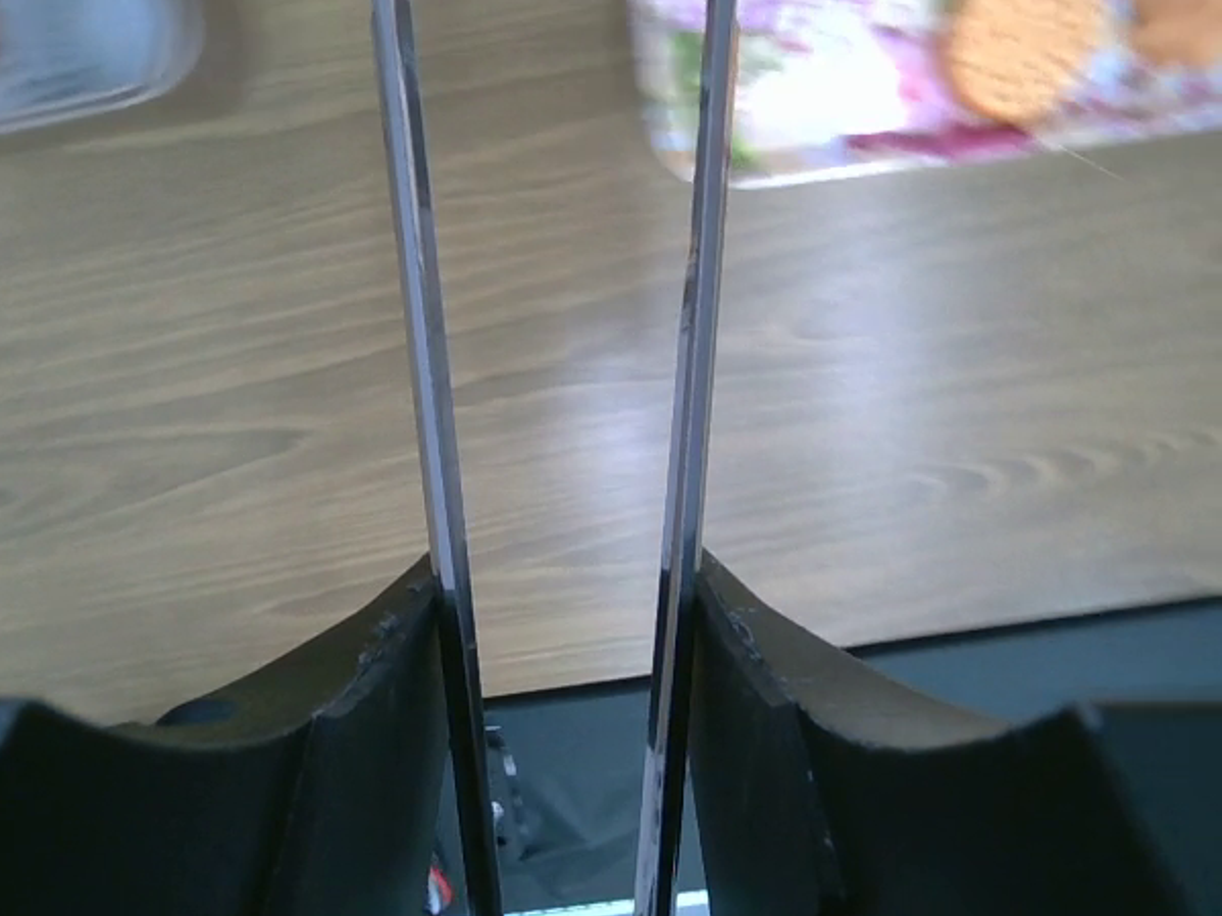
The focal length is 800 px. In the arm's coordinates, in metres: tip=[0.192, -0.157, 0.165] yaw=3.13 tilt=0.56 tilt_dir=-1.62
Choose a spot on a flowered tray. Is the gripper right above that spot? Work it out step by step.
Flowered tray: pixel (843, 92)
Spot straight below the gripper: (562, 381)
Gap right in the image ~ 0.095 m
Gap up in the image ~ 0.097 m
Image right, in the arm's axes = (cos(yaw), sin(yaw)) = (cos(3.13), sin(3.13)) = (-1.000, 0.012)
Image up, in the arm's axes = (-sin(yaw), cos(yaw)) = (-0.012, -1.000)
Move = gap right * image right + gap up * image up = 0.095 * (-1.000, 0.012) + 0.097 * (-0.012, -1.000) = (-0.096, -0.096) m
Goal = tip + move = (0.192, -0.157) + (-0.096, -0.096) = (0.096, -0.253) m
Length of the move = sqrt((-0.096)**2 + (-0.096)**2) = 0.136 m
Lined up (within 0.02 m)? 0.136 >= 0.02, so no
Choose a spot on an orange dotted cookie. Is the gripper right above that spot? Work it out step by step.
Orange dotted cookie: pixel (1025, 31)
Spot straight below the gripper: (562, 381)
Gap right in the image ~ 0.147 m
Gap up in the image ~ 0.114 m
Image right, in the arm's axes = (cos(yaw), sin(yaw)) = (cos(3.13), sin(3.13)) = (-1.000, 0.012)
Image up, in the arm's axes = (-sin(yaw), cos(yaw)) = (-0.012, -1.000)
Move = gap right * image right + gap up * image up = 0.147 * (-1.000, 0.012) + 0.114 * (-0.012, -1.000) = (-0.148, -0.112) m
Goal = tip + move = (0.192, -0.157) + (-0.148, -0.112) = (0.044, -0.269) m
Length of the move = sqrt((-0.148)**2 + (-0.112)**2) = 0.186 m
Lined up (within 0.02 m)? 0.186 >= 0.02, so no
